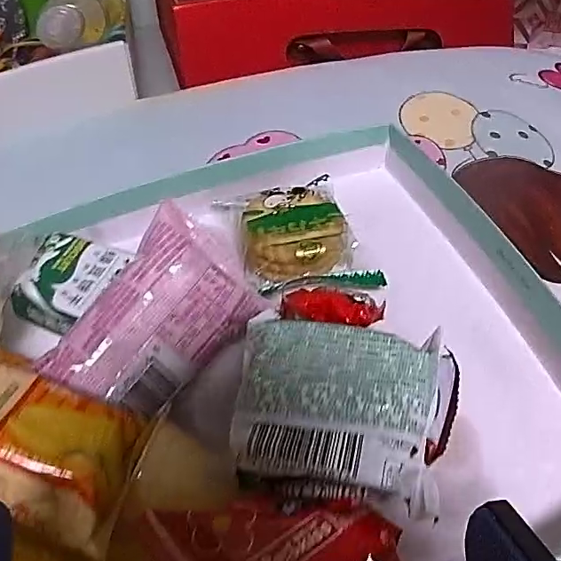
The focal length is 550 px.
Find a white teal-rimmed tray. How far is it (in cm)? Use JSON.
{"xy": [548, 434], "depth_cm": 19.9}
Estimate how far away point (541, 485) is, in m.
0.188
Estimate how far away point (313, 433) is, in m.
0.156
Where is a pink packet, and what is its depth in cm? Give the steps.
Pixel: (178, 302)
Edges: (108, 288), (205, 364)
Span in pixels = sqrt((205 - 108)**2 + (364 - 288)**2) = 123 px
Physical span ~ 4.5 cm
Distance = focal length * physical span / span in pixels = 550 * 4.5 / 123 = 20.1 cm
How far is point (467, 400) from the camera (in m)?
0.213
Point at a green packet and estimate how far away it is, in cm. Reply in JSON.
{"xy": [70, 270], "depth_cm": 23.9}
